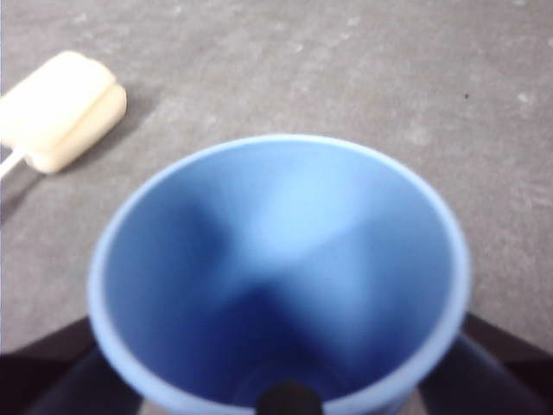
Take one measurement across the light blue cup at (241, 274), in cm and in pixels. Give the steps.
True span ~ 7.2 cm
Edge pixels: (91, 274), (469, 274)
Apparent span = 469 - 91 = 378 px
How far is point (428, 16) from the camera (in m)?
0.355
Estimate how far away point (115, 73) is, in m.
0.337
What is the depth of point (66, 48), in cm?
37.1
